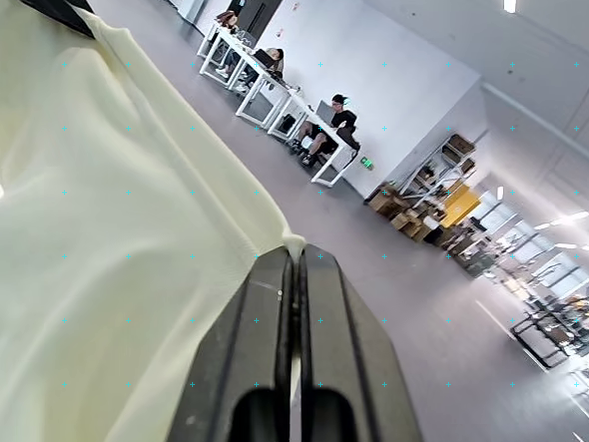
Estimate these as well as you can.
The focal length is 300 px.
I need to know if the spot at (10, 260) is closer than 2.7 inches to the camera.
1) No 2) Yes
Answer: 1
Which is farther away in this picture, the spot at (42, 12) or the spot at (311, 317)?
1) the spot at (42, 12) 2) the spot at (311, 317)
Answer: 1
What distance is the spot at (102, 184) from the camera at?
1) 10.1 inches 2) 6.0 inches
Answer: 2
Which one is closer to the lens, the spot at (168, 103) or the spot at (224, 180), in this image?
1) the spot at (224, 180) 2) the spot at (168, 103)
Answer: 1
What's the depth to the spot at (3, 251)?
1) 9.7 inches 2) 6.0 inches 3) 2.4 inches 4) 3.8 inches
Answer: 2
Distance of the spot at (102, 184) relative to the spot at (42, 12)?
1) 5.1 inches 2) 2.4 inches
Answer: 1
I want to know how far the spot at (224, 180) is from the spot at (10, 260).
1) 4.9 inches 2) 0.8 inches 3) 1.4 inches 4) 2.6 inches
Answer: 1
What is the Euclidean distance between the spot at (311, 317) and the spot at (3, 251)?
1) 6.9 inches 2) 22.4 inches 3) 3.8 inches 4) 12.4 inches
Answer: 1
